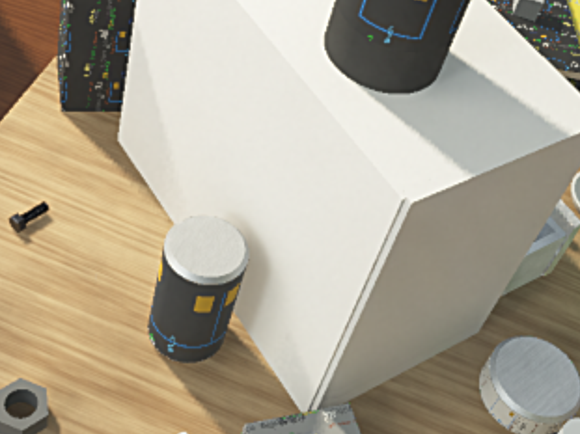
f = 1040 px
Question: How far is point 32,21 beyond point 235,241 as seen from the camera? I need it in cm. Roughly is fine. Number only.
Answer: 147

Question: Which of point 137,250 and point 206,276 is the camera farther from?
Answer: point 137,250

Question: What is the depth value of the can at 530,386? I need it in cm. Roughly is fine. Number only.
Answer: 90

Question: In this picture, how far from the camera is point 228,122? I need it in cm. Roughly is fine. Number only.
Answer: 82

Question: Along the viewing direction, how far away is point 84,352? I need it in cm. Roughly is fine. Number only.
Answer: 87

Question: How far is point 416,373 from where the picture was taken? I need it in cm. Roughly is fine. Number only.
Answer: 92

